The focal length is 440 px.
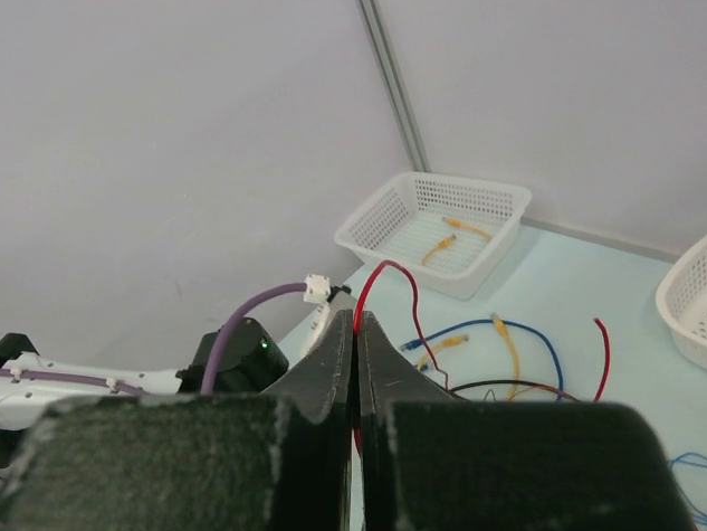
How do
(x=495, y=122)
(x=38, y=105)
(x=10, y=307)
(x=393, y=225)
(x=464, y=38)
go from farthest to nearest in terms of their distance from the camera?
(x=393, y=225), (x=495, y=122), (x=464, y=38), (x=10, y=307), (x=38, y=105)

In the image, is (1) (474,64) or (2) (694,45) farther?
(1) (474,64)

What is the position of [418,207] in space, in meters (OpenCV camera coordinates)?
(0.157, -0.140, 1.056)

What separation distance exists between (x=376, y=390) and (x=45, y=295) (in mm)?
773

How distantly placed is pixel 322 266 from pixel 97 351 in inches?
18.42

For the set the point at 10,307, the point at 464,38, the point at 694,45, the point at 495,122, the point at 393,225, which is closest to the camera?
the point at 694,45

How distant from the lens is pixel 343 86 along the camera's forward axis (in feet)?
2.931

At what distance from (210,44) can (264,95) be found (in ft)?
0.398

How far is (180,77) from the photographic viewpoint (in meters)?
0.705

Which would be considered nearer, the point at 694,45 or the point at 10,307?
the point at 694,45

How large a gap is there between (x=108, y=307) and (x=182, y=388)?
411 mm

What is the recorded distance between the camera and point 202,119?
745 millimetres

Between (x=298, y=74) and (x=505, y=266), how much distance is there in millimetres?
538

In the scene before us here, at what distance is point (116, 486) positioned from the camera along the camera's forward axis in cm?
3.0

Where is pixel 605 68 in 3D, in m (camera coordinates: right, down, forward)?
(0.363, -0.282, 0.617)

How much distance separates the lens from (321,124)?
2.910ft

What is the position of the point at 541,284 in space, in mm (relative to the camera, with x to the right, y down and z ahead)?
(336, 34, 775)

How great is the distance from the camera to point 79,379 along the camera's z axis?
16.62 inches

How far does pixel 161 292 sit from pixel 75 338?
0.152 meters

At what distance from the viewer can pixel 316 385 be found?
0.083m

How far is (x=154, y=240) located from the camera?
0.757m

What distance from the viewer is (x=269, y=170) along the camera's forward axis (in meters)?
0.850
